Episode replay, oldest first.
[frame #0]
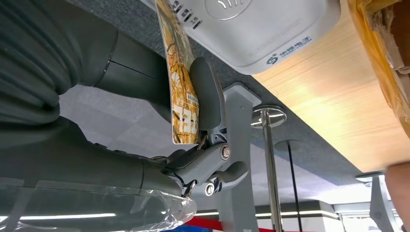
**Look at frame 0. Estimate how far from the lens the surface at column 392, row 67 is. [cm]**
11.7

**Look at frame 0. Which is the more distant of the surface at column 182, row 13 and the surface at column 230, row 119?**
surface at column 230, row 119

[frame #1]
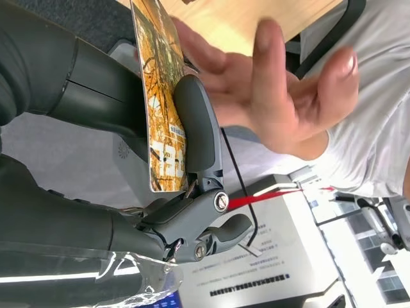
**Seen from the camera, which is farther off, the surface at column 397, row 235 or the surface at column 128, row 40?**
surface at column 397, row 235

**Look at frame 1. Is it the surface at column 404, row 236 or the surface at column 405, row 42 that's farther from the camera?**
surface at column 404, row 236

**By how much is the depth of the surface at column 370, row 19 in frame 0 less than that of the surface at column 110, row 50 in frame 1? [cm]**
150.9

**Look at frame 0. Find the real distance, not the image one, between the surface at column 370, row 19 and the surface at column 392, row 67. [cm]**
3.0

